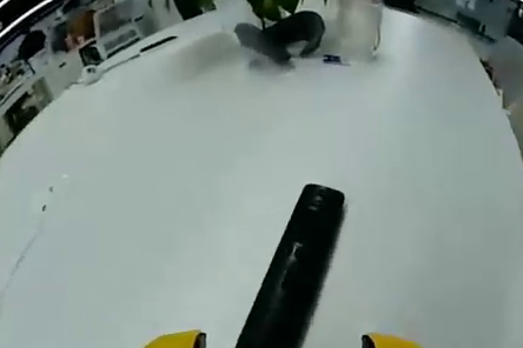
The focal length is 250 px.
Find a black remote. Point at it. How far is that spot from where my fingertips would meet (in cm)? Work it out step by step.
Where the fingertips would meet: at (281, 304), depth ≈ 12.4 cm
Black remote: at (276, 326), depth ≈ 15.5 cm
Forward = object depth - fingertip depth = 15.5 - 12.4 = 3.1 cm
Right of the fingertips ≈ -0.5 cm
Down from the fingertips ≈ 2.9 cm
Total distance = √(forward² + right² + down²) = √(3.1² + (-0.5)² + 2.9²) = 4.3 cm
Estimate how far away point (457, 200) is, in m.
0.226
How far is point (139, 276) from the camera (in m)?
0.187
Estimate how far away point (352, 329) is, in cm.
16.4
